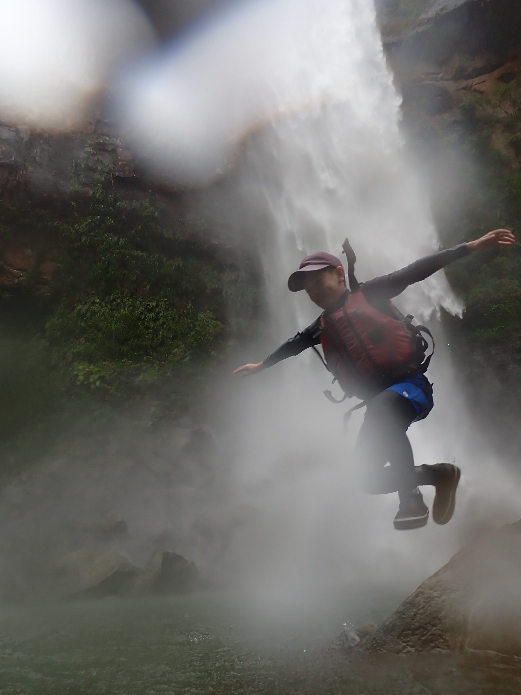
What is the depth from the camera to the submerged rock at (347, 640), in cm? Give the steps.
Edges: (332, 641), (360, 641)
Physical span across the view ≈ 18.9 cm
Span in the image = 360 - 332 = 28 px
Focal length ≈ 480 px
Distance from the camera = focal length * physical span / span in the image = 480 * 18.9 / 28 = 324.0 cm
